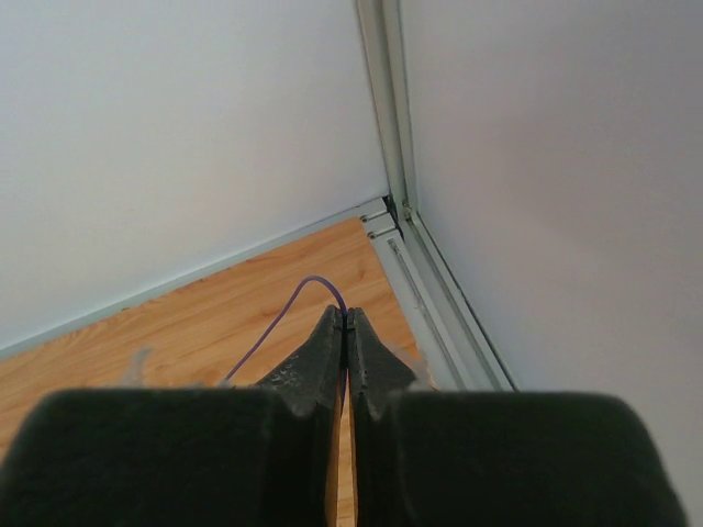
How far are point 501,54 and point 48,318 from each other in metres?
0.624

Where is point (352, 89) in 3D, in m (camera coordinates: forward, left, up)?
(0.449, -0.004, 0.181)

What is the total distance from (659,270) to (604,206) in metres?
0.039

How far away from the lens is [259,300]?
1.762ft

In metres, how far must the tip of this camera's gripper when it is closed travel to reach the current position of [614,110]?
0.149

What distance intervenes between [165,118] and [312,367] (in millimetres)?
388

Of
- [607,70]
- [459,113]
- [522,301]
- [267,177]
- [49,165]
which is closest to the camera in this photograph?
[607,70]

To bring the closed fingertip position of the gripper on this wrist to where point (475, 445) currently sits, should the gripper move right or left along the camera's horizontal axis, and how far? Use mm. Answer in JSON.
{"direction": "right", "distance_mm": 16}

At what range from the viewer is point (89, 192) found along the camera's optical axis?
440mm

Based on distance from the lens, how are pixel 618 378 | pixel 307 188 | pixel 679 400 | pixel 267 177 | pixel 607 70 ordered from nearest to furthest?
pixel 607 70 → pixel 679 400 → pixel 618 378 → pixel 267 177 → pixel 307 188

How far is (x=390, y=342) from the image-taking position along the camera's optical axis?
476 millimetres

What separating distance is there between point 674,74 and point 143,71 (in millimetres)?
375

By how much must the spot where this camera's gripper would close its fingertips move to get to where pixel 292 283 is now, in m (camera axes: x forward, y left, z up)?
(0.390, 0.064, -0.009)

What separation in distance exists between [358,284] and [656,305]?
1.134 feet

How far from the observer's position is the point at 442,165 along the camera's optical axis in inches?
16.73

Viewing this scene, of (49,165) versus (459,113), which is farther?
(49,165)

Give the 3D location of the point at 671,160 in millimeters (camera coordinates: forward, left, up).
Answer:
(161, -124, 38)

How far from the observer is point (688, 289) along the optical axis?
7.00 inches

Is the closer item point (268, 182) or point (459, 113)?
point (459, 113)

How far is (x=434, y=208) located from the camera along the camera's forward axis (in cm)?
51.4

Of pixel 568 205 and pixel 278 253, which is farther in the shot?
pixel 278 253

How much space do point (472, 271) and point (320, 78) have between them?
25.8 centimetres

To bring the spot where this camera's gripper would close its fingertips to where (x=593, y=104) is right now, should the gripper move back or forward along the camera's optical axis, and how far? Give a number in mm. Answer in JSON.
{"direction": "forward", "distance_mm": 41}

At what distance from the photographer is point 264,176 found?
0.501 m

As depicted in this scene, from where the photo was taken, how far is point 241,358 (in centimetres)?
50.2

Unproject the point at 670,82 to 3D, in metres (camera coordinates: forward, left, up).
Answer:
(0.149, -0.114, 0.063)

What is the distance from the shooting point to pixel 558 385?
35.6 cm
